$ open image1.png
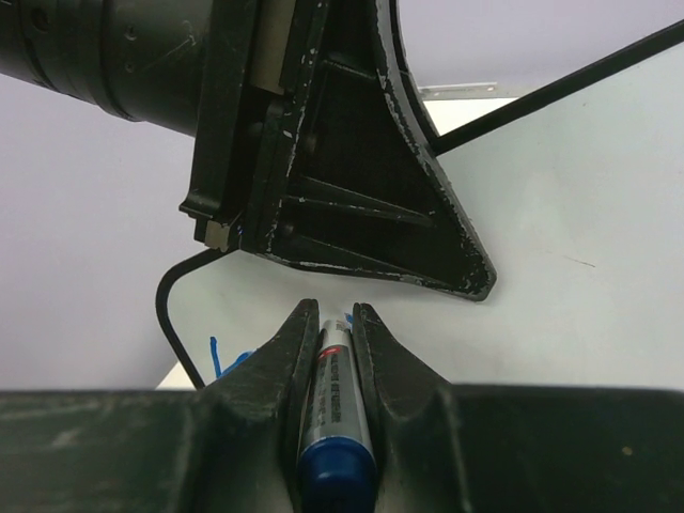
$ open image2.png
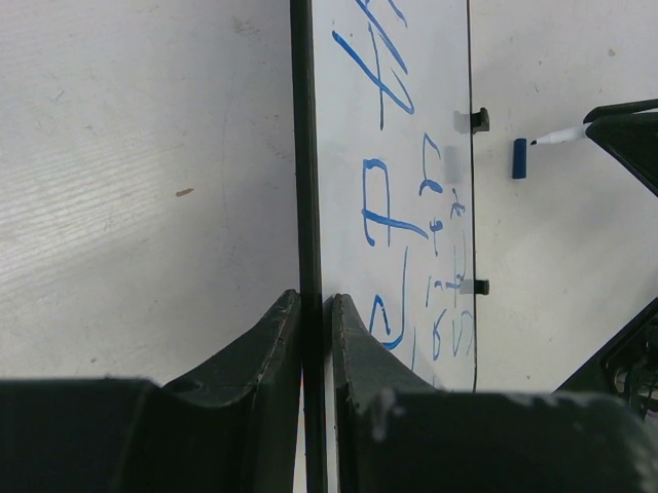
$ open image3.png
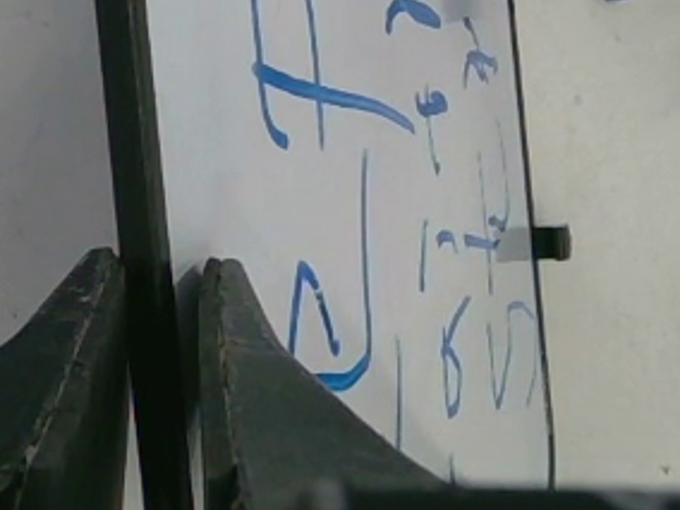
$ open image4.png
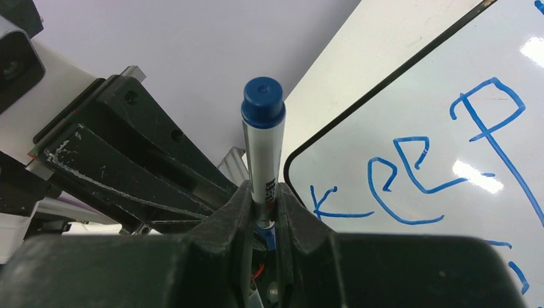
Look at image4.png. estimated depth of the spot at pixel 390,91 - 21 cm
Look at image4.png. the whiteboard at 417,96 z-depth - 20 cm
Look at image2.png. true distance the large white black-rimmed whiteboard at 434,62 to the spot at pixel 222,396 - 28 cm
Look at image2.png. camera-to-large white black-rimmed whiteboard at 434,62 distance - 29 cm
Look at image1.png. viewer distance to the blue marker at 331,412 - 8 cm
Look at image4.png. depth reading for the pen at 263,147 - 8 cm
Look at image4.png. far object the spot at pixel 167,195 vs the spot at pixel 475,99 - the spot at pixel 475,99
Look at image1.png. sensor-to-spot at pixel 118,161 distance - 58 cm
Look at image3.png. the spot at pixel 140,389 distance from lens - 13 cm
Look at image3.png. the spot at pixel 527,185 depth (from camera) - 41 cm
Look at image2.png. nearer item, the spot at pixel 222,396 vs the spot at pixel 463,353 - the spot at pixel 222,396
